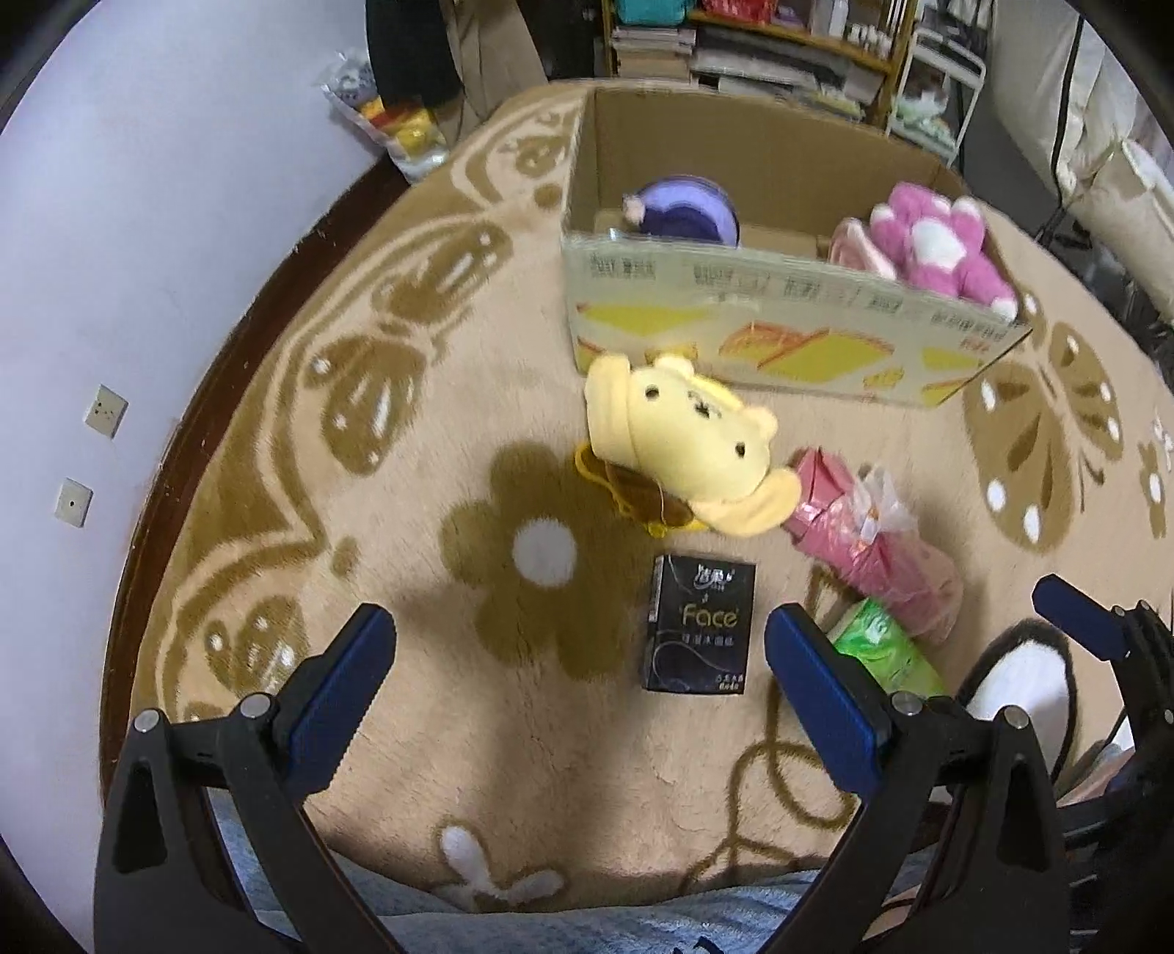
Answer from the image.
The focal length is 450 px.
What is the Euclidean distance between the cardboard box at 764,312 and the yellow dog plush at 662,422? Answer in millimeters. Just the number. 67
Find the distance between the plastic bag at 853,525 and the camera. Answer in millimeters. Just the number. 199
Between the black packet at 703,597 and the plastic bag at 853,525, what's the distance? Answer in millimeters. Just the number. 89
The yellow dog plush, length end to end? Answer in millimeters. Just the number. 118
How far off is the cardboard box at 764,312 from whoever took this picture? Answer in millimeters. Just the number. 176
